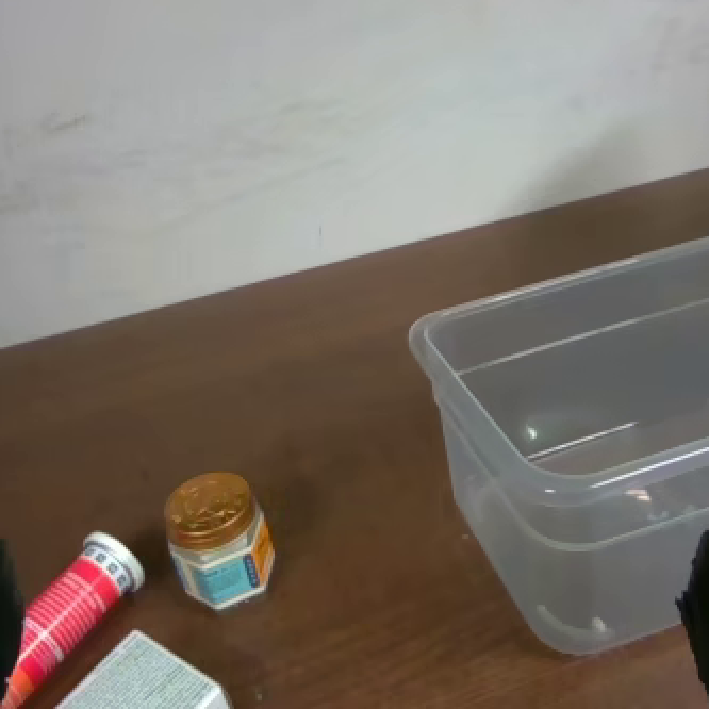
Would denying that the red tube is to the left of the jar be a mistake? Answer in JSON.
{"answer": "yes"}
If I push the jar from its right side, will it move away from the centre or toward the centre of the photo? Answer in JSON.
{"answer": "away from the centre"}
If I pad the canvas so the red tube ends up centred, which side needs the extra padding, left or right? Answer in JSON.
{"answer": "left"}
